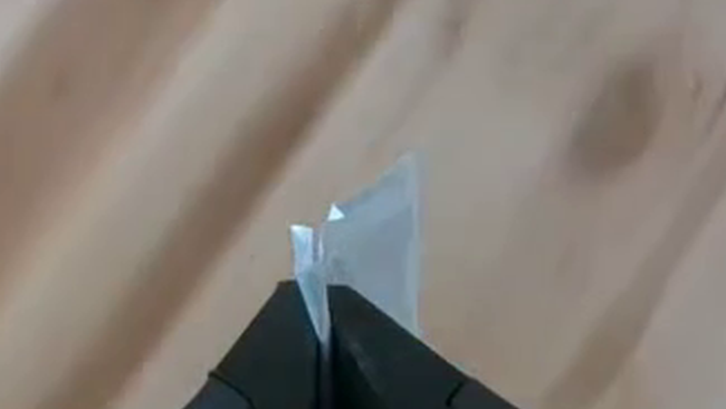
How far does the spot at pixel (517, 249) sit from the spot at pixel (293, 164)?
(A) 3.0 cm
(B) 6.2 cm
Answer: B
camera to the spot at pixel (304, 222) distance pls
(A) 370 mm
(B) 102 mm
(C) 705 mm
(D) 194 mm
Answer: D
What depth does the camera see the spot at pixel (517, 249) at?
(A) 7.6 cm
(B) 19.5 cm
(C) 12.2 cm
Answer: B
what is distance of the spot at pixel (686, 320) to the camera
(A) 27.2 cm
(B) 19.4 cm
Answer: B
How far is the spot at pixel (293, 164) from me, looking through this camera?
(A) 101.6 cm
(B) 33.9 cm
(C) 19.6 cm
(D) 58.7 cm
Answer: C
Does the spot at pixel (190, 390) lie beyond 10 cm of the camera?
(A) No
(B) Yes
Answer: B
